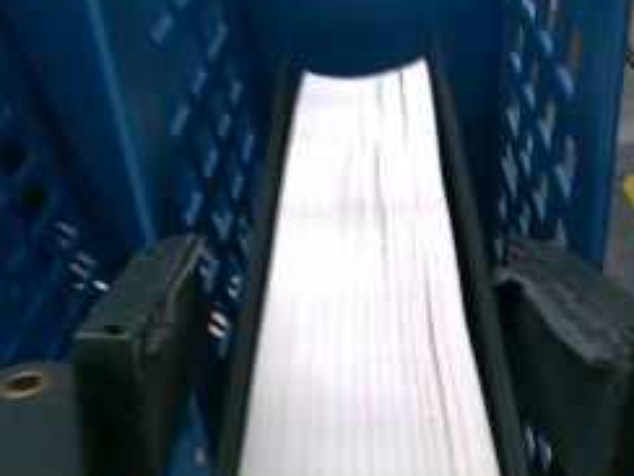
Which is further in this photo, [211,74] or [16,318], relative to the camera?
[16,318]

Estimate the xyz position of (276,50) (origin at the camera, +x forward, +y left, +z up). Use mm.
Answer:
(183, 13, 61)

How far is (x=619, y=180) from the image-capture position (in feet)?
4.398

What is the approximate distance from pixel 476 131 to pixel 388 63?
0.128ft

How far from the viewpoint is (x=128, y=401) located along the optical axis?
0.069 m

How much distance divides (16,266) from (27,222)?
18 millimetres

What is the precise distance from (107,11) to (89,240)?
155mm

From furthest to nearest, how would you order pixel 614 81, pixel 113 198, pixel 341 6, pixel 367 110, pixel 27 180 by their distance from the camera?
pixel 113 198, pixel 27 180, pixel 341 6, pixel 367 110, pixel 614 81

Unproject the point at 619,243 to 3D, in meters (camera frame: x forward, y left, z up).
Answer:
(1.210, -0.640, -0.011)

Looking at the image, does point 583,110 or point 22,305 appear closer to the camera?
point 583,110

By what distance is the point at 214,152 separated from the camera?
0.139 m

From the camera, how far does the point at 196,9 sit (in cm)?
13.7

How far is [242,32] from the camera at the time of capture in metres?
0.174

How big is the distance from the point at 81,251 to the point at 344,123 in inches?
5.71

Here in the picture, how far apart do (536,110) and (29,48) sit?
0.164 metres

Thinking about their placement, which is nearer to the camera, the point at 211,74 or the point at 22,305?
the point at 211,74

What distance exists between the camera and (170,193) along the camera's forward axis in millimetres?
116

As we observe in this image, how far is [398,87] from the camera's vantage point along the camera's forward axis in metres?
0.141

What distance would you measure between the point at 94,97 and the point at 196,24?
0.083 meters

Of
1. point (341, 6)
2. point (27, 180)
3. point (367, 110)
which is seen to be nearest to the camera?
point (367, 110)

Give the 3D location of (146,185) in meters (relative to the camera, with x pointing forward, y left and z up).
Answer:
(0.089, 0.027, 0.008)

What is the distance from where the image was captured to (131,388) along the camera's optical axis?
2.69 inches

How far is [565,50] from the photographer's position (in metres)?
0.112
